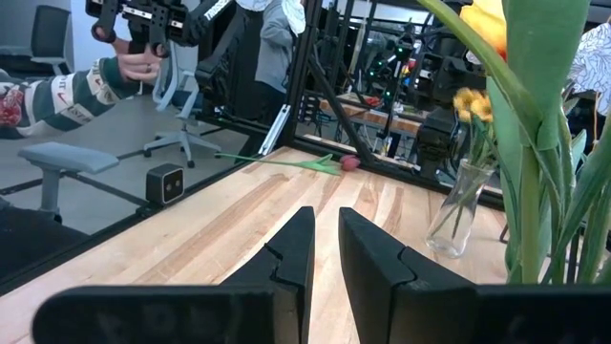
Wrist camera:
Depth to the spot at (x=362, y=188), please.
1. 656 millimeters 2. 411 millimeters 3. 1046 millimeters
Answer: 1.
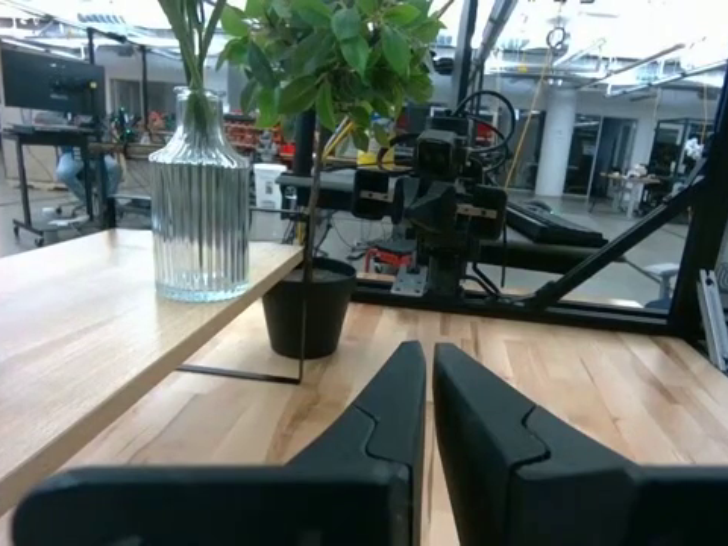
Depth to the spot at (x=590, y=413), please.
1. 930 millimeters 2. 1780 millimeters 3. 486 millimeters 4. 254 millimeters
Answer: 3.
